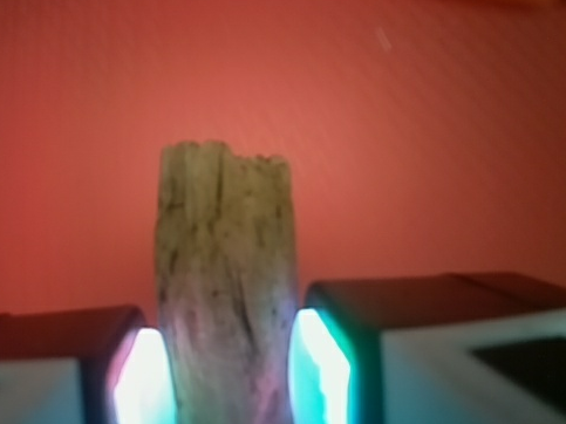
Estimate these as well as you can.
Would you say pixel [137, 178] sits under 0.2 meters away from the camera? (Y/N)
Y
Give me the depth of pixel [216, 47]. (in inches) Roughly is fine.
The camera is 6 inches from pixel [216, 47].
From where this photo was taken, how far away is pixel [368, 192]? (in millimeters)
Approximately 170 millimeters.
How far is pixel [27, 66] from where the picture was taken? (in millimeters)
Depth: 153 millimeters.
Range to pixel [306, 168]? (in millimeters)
I'd say 167 millimeters.
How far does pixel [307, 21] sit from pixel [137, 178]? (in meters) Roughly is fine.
Just about 0.10 meters.
